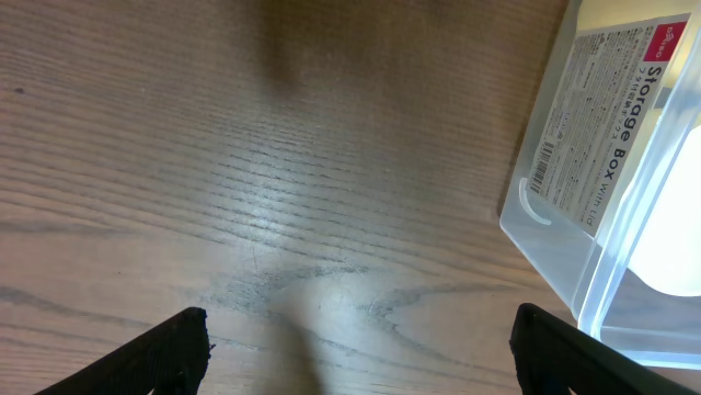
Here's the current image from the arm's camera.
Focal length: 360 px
<question>Is point (61, 106) less than 95 millimeters out from the lens? (yes/no)</question>
<answer>no</answer>
<question>Given 400 millimeters, is point (44, 373) nearer the camera than that? (yes/no)</question>
<answer>yes</answer>
<question>Say the depth of point (659, 38). Measure in millimeters. Reply in plain English.</question>
<answer>125 millimeters or so.</answer>
<question>Depth-wise, how much farther is point (526, 282) than point (536, 72)? Measure in millimeters. Reply in plain English.</question>
<answer>Close to 50 millimeters.</answer>
